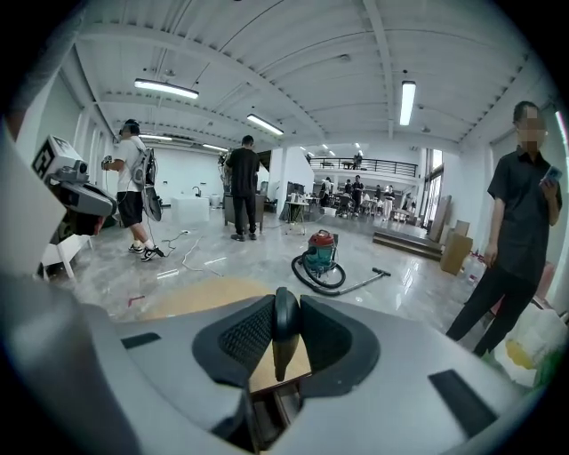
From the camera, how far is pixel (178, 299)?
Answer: about 0.4 m
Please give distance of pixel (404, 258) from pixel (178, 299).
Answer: about 3.1 m
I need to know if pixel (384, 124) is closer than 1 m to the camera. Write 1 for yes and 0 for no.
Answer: 0
